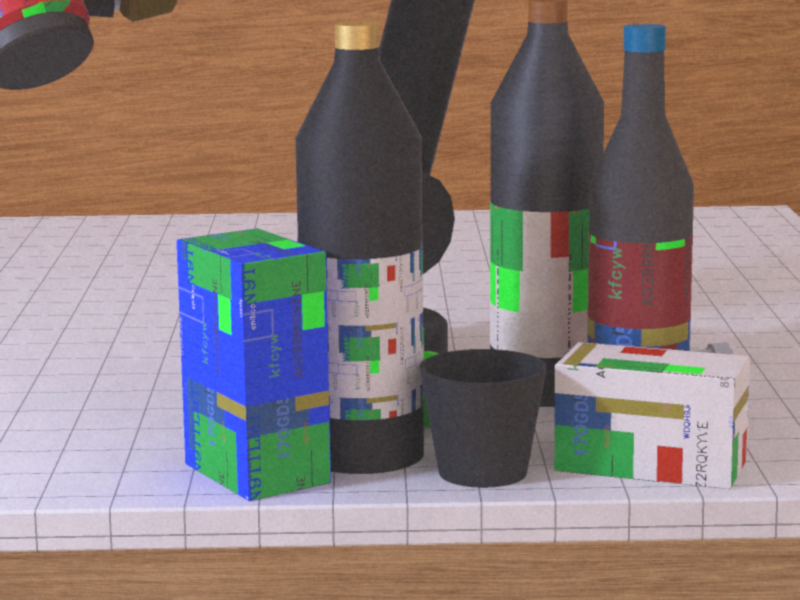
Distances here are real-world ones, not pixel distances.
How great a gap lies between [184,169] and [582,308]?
2.693 metres

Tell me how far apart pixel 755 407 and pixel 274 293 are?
429 mm

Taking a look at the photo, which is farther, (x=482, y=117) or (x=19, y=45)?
(x=482, y=117)

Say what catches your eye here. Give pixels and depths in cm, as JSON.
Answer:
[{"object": "bottle", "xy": [641, 214], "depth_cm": 138.8}]

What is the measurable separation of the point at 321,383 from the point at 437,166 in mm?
3088

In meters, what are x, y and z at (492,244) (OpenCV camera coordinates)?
(0.072, -0.043, 1.519)

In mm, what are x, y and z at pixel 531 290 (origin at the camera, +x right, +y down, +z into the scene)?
(101, -7, 1496)

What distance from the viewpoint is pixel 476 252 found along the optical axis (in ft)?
6.726

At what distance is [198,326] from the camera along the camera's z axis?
134.2 cm

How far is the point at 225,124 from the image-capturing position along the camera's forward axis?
13.572 ft

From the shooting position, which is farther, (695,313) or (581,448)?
(695,313)

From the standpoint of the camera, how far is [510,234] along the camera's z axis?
1.495m

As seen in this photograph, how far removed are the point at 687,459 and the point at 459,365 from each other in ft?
0.575

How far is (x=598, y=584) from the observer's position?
11.636ft

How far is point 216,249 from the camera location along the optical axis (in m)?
1.318

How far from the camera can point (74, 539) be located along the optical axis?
130.9 cm

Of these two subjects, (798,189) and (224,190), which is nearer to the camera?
(224,190)

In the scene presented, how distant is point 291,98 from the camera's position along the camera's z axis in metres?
4.193
